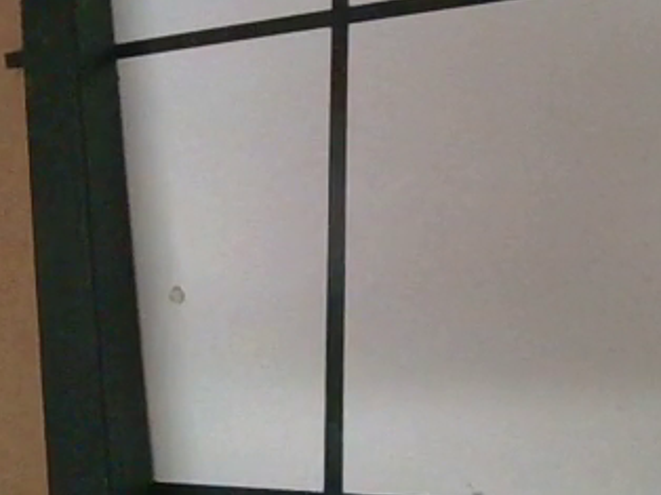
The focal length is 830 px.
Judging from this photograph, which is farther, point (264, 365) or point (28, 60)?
point (28, 60)

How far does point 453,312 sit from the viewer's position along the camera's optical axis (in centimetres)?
15.7

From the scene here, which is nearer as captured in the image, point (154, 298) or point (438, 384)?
point (438, 384)

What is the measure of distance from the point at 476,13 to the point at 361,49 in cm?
2.5

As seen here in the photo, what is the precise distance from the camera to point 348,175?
17.0 centimetres

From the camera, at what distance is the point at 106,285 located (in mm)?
178

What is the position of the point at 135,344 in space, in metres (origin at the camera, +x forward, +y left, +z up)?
(0.182, 0.042, -0.021)

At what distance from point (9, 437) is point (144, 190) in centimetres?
6.3

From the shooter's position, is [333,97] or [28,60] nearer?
[333,97]

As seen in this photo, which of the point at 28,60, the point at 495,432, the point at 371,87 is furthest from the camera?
the point at 28,60

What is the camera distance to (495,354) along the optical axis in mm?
153

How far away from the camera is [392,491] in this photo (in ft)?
0.513

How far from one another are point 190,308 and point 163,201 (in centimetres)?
2.5

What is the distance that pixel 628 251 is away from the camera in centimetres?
14.7

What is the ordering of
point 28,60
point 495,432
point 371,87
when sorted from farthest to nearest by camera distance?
point 28,60
point 371,87
point 495,432

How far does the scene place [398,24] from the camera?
171 mm

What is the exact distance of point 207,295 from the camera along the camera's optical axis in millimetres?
178

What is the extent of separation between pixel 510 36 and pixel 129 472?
0.116 metres

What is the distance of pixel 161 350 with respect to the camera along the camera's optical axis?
18.1 cm

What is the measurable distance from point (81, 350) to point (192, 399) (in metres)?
0.025

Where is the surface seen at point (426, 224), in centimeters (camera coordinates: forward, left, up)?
(16.2, -1.9, 0.5)

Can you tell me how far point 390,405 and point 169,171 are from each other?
0.072 metres

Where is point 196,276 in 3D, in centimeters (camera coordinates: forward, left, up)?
(18.0, 2.9, -0.6)
